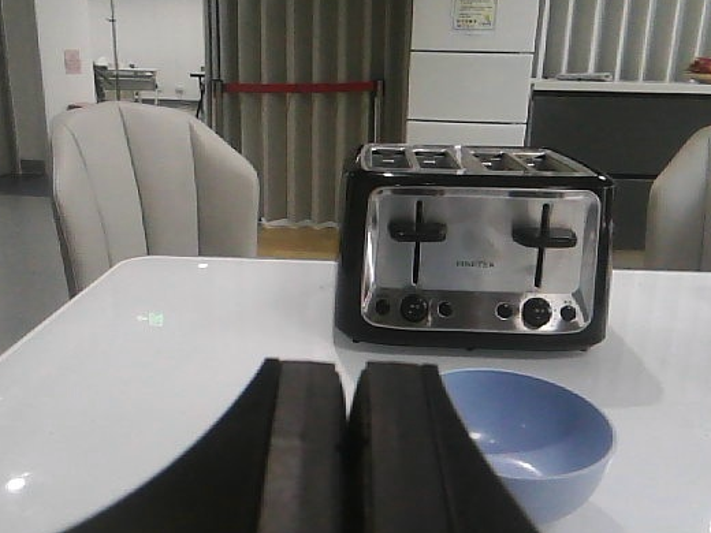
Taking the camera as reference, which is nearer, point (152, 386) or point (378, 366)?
point (378, 366)

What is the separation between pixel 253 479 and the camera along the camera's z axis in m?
0.081

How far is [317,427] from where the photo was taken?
9.7 cm

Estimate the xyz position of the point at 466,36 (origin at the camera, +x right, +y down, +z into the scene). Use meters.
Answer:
(0.561, -1.160, 3.379)

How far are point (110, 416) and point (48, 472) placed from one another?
0.077 meters

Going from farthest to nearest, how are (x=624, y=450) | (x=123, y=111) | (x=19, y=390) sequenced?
(x=123, y=111)
(x=19, y=390)
(x=624, y=450)

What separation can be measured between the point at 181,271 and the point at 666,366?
59.0cm

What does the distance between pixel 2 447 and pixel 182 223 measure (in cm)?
122.6

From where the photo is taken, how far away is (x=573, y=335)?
2.109ft

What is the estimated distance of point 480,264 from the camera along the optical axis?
63.6 cm

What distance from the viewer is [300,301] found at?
78.9 cm

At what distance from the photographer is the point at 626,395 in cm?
58.6

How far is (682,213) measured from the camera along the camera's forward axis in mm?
1660

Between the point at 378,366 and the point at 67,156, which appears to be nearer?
the point at 378,366

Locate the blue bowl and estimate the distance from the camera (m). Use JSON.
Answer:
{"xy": [528, 439], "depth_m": 0.479}

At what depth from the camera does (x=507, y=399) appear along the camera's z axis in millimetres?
491

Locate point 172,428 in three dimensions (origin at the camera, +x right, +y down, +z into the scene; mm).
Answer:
(-139, 123, 514)

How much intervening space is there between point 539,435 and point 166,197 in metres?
1.333
